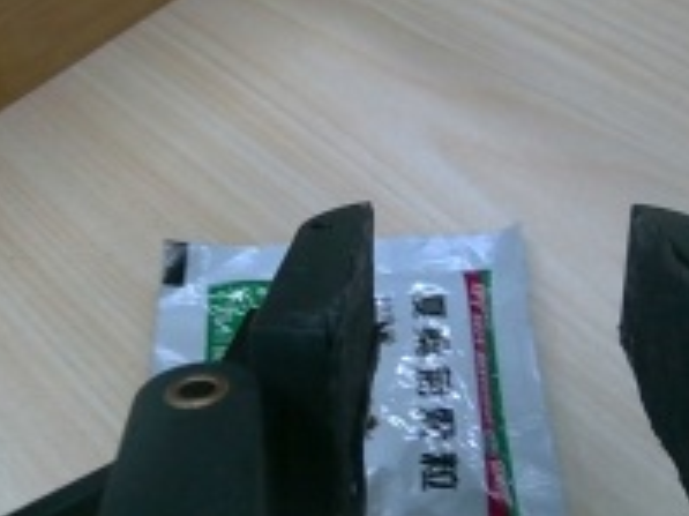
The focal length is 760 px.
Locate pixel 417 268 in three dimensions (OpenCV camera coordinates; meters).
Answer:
(0.017, 0.002, 0.176)

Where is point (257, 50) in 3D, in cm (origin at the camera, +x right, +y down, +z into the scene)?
(-2.5, -6.3, 22.8)

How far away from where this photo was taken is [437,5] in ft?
0.750

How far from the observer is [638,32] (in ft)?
0.693

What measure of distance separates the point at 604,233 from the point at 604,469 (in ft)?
0.187

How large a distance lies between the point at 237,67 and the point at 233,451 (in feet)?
0.584

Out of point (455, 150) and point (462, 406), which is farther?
point (455, 150)

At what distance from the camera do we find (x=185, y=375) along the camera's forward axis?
0.073m

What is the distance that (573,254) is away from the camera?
0.175 meters

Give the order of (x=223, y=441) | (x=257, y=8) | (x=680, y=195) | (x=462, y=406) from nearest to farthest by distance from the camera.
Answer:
(x=223, y=441) < (x=462, y=406) < (x=680, y=195) < (x=257, y=8)

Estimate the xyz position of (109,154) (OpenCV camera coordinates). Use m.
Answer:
(-0.063, -0.029, 0.212)

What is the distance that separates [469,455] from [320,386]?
8.5 centimetres

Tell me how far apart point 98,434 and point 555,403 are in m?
0.097

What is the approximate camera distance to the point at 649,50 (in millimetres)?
207

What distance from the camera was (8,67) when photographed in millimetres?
221

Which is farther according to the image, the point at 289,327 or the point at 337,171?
the point at 337,171

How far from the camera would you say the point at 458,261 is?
0.577ft

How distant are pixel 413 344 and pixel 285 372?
94 mm

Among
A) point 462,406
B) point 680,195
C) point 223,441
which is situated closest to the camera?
point 223,441

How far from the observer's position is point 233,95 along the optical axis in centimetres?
21.9

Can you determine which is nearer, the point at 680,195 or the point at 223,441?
the point at 223,441

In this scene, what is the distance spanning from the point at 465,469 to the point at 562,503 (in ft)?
0.064

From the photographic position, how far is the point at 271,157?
0.204m
